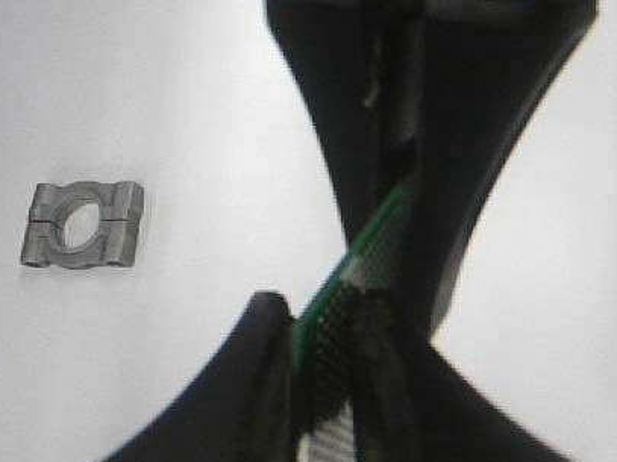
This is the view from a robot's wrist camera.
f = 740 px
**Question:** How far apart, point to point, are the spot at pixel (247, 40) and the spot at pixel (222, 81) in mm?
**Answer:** About 25 millimetres.

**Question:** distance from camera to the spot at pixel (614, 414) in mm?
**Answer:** About 266 millimetres.

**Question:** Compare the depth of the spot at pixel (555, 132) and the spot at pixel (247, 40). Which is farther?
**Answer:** The spot at pixel (247, 40).

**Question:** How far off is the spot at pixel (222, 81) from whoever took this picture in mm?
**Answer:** About 356 millimetres.

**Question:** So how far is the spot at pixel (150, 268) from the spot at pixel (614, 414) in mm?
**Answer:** About 194 millimetres.

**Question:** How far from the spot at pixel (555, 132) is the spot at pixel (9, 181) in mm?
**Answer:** About 257 millimetres.

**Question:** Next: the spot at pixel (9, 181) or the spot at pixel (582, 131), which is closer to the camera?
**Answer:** The spot at pixel (582, 131).

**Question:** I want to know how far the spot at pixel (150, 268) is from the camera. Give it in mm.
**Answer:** About 332 millimetres.

